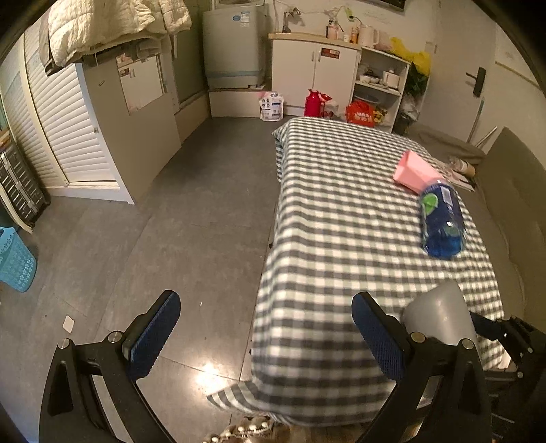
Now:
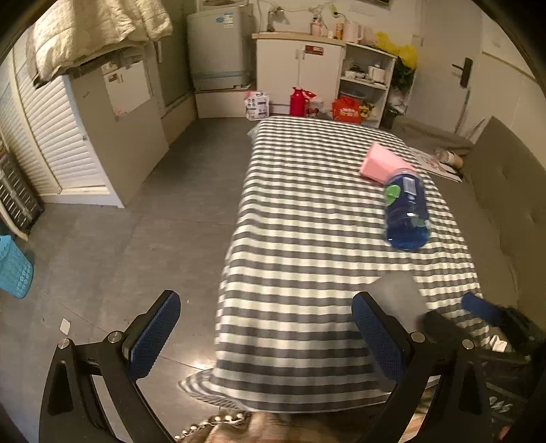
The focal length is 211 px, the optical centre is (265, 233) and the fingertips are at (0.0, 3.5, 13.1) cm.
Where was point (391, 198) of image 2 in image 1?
[430, 207]
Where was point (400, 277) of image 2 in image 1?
[450, 288]
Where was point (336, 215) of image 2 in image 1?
[378, 221]
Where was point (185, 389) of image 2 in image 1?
[218, 403]
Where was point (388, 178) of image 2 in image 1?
[424, 187]
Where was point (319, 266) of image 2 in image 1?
[368, 273]
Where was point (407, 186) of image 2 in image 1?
[444, 196]
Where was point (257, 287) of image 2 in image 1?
[310, 295]
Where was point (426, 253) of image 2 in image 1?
[457, 261]
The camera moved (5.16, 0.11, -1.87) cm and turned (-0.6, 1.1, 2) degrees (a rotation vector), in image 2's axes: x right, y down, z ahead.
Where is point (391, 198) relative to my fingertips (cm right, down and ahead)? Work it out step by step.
In image 1: (430, 207)
Lens distortion: too large to triangulate
Estimated depth ≈ 24.4 cm
Right of the camera ≈ 17.1 cm
Down from the camera ≈ -4.8 cm
Offset = (right, down, depth) − fingertips = (17.1, -4.8, 24.4) − (0.0, 3.5, 13.1) = (17.1, -8.3, 11.3) cm
Would closing now pinch that exact spot? no
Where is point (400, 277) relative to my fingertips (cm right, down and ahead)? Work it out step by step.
In image 1: (450, 288)
Lens distortion: too large to triangulate
Estimated depth ≈ 16.0 cm
Right of the camera ≈ 12.3 cm
Down from the camera ≈ 4.1 cm
Offset = (right, down, depth) − fingertips = (12.3, 4.1, 16.0) − (0.0, 3.5, 13.1) = (12.3, 0.6, 2.9) cm
Would closing now pinch that exact spot? no
